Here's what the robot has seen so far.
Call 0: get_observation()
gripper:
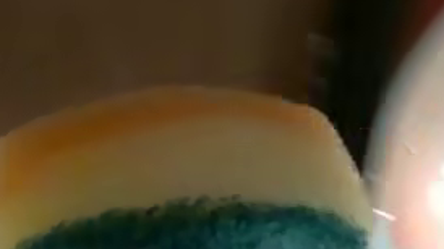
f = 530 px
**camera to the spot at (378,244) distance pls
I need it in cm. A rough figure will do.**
21

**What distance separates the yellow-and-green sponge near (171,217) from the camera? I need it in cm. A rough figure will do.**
6

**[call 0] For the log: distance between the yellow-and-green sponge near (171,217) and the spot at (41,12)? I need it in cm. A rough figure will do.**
13

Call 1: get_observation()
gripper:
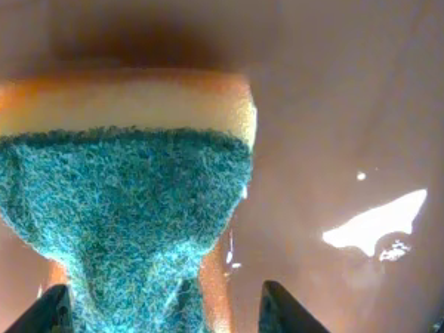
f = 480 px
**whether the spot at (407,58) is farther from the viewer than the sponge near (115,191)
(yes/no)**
yes

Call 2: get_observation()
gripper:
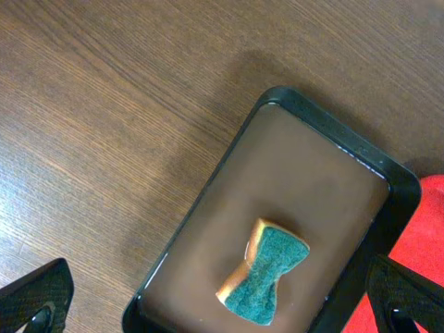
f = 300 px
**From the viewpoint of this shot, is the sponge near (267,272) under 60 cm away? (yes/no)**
yes

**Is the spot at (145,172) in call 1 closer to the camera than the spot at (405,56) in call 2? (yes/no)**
yes

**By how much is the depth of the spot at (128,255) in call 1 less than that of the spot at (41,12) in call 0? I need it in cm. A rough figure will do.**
7

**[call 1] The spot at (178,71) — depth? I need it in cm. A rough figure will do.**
10

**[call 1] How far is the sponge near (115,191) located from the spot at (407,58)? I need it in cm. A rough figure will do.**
7

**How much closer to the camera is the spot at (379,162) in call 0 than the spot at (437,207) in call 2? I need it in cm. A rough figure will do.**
13

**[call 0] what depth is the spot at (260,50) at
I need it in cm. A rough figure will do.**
18

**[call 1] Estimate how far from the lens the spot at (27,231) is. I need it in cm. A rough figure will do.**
9

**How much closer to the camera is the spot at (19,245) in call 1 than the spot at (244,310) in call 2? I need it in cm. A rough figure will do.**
15

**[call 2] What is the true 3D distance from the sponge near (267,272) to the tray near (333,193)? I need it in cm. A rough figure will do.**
11

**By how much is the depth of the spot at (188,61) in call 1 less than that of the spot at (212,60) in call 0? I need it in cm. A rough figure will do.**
7

